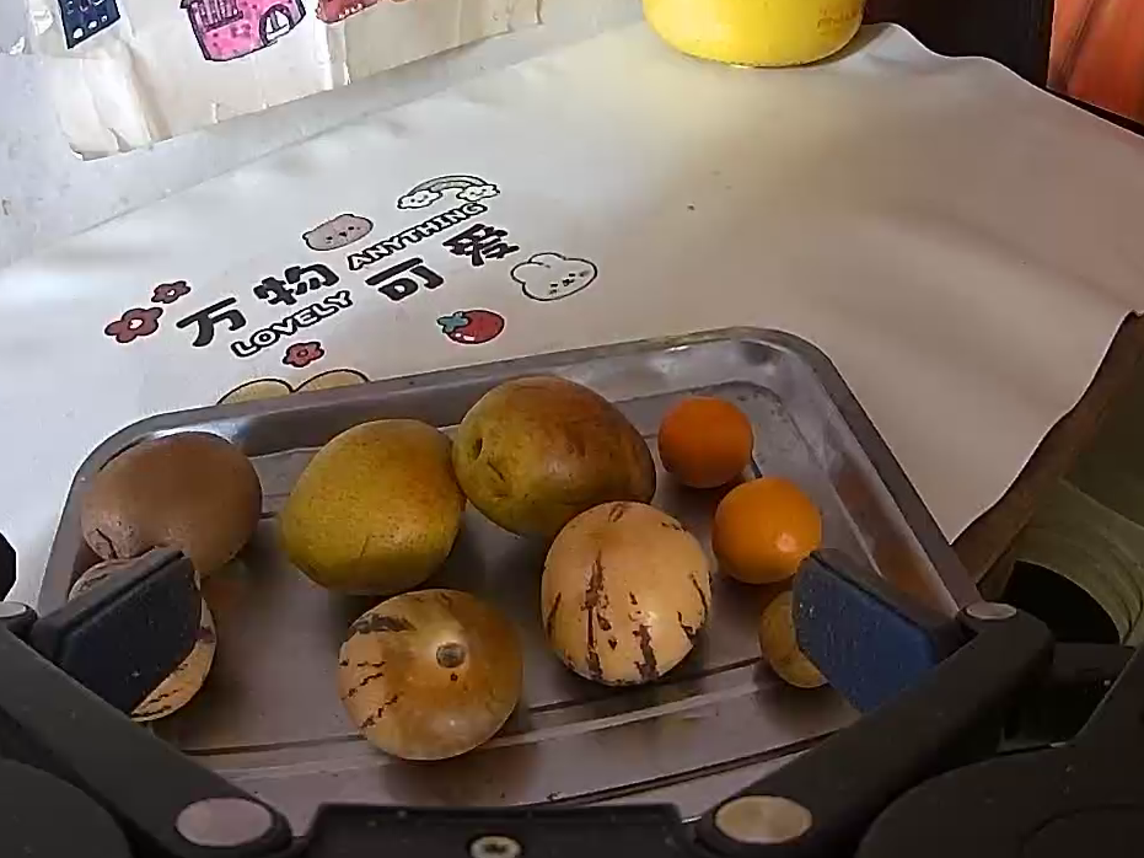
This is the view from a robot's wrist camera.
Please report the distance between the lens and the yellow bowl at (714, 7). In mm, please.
601
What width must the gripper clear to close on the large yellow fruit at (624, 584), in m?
0.048
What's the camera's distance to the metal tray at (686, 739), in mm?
245
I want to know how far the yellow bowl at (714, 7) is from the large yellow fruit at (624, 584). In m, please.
0.481
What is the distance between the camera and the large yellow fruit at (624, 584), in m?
0.240
